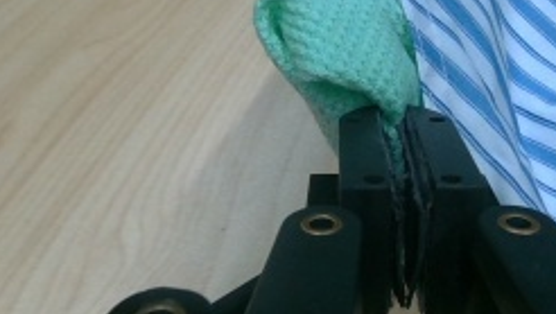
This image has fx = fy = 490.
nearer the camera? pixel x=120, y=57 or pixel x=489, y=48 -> pixel x=489, y=48
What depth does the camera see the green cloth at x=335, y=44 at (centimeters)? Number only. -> 9.6
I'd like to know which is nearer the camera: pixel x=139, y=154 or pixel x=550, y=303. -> pixel x=550, y=303
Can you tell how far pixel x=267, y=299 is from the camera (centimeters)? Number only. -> 6.2
